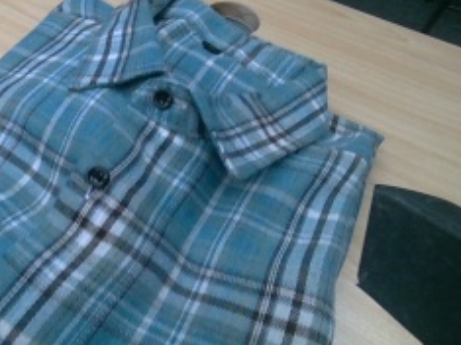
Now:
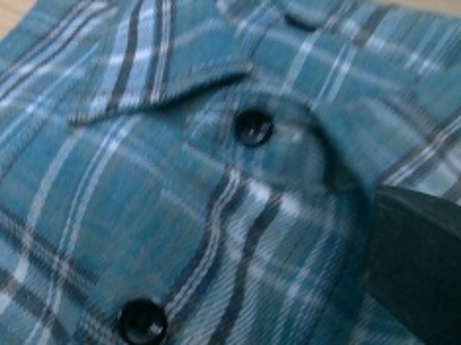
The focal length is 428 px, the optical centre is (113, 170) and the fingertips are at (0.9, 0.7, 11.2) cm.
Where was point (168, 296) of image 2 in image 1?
[112, 168]
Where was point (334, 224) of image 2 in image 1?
[200, 153]
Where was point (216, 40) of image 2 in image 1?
[151, 53]
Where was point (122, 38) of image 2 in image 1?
[102, 45]
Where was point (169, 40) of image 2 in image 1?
[128, 50]
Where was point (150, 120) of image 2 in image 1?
[112, 91]
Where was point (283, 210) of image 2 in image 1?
[174, 142]
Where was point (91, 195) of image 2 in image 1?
[78, 125]
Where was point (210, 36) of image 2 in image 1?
[149, 50]
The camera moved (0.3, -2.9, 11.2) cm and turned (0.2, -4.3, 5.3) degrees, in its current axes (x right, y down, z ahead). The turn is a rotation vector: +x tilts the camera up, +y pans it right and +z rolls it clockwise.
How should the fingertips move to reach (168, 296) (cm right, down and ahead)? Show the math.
Same point in image 1: (112, 168)
Lens distortion: small
Corrected for the turn = (112, 168) rotated by (-0.2, 4.3, -5.3) degrees = (144, 168)
Shift in y = 168 - 296 = -128 px
Pixels from centre = 168 - 170 = -2 px
Depth = (focal length * move down - pixels from centre * move ahead) / shift = (428 * (-2.9) - (-2) * 11.2) / (-128) = (-1241.2 - (-22.4)) / (-128) = -1218.8 / (-128) = 9.5 cm
Right of the camera = (x - centre x) * depth / focal length = (168 - 113) * 9.5 / 428 = 1.2 cm
Down from the camera = (y - centre y) * depth / focal length = (296 - 170) * 9.5 / 428 = 2.8 cm
Offset = (right, down, depth) - fingertips = (1.2, 2.8, 9.5) - (0.9, 0.7, 11.2) = (0.3, 2.1, -1.7) cm
Would the fingertips close on that exact spot? maybe
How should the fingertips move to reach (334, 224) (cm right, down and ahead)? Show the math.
Same point in image 1: (200, 153)
Lens distortion: small
Corrected for the turn = (200, 153) rotated by (-0.2, 4.3, -5.3) degrees = (232, 145)
Shift in x = 232 - 334 = -102 px
Pixels from centre = 232 - 113 = 119 px
Depth = (focal length * move right - pixels from centre * move ahead) / shift = (428 * 0.3 - 119 * 11.2) / (-102) = (128.4 - 1332.8) / (-102) = -1204.4 / (-102) = 11.8 cm
Right of the camera = (x - centre x) * depth / focal length = (334 - 113) * 11.8 / 428 = 6.1 cm
Down from the camera = (y - centre y) * depth / focal length = (224 - 170) * 11.8 / 428 = 1.5 cm
Offset = (right, down, depth) - fingertips = (6.1, 1.5, 11.8) - (0.9, 0.7, 11.2) = (5.2, 0.8, 0.6) cm
Would the fingertips close on that exact spot? no
